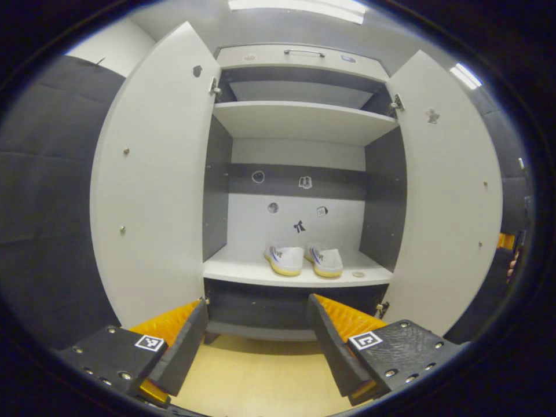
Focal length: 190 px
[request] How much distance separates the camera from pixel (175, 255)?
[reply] 27.9 cm
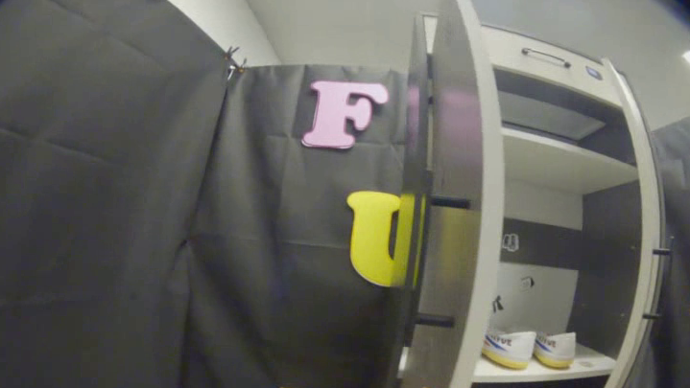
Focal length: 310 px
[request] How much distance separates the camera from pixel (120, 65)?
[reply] 59.1 cm
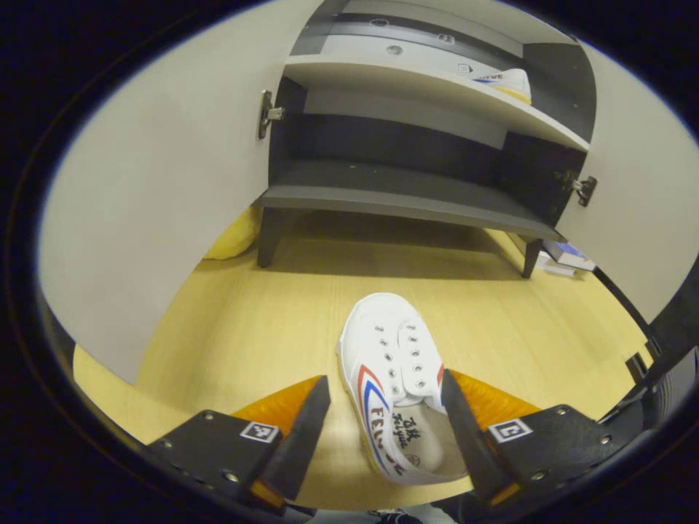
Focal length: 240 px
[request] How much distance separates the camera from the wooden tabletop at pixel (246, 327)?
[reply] 24.1 cm
